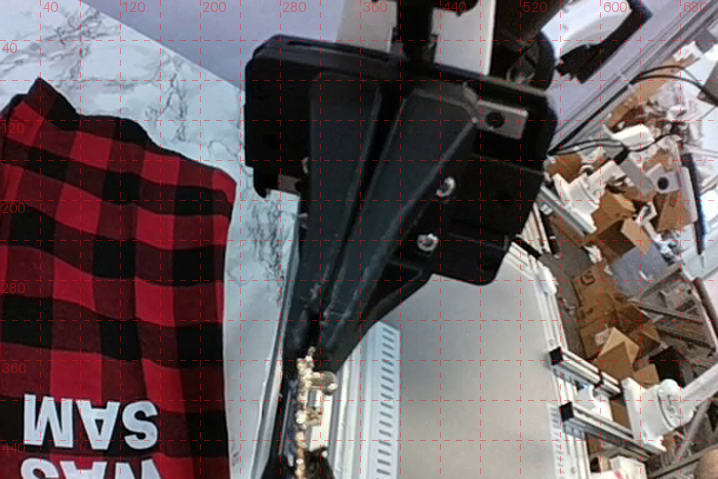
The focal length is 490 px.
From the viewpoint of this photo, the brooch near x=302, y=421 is eight centimetres away.
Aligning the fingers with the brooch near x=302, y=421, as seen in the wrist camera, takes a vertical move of two centimetres up.
